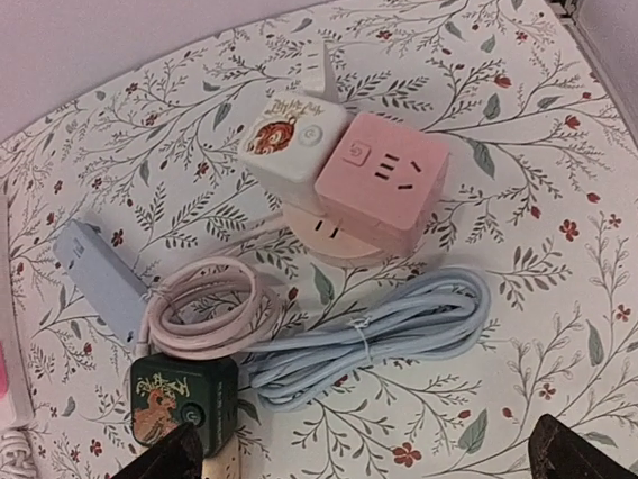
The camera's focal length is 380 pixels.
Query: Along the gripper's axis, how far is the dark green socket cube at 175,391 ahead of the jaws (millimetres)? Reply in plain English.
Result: Moving straight along its axis, the tool tip reaches the level of the dark green socket cube at 175,391 after 78mm.
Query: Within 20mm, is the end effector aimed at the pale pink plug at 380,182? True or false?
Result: false
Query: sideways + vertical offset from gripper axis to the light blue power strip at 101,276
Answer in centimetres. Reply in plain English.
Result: To center the light blue power strip at 101,276 on the tool axis, the gripper moves 22.2cm left and 4.9cm down.
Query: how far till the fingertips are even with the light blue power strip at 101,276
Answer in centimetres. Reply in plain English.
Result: The along-axis distance from the fingertips to the light blue power strip at 101,276 works out to 17.9cm.
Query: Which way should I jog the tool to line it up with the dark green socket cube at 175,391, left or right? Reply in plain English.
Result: The dark green socket cube at 175,391 lies to the gripper's left.
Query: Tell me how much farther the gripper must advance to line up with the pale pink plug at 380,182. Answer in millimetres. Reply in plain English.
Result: The axial distance from the jaws to the pale pink plug at 380,182 is 137mm.
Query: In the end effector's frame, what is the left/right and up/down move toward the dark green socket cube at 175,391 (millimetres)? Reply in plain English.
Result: In the end effector's frame, pointing the fingers straight at the dark green socket cube at 175,391 calls for a shift of 107mm left and 67mm down.
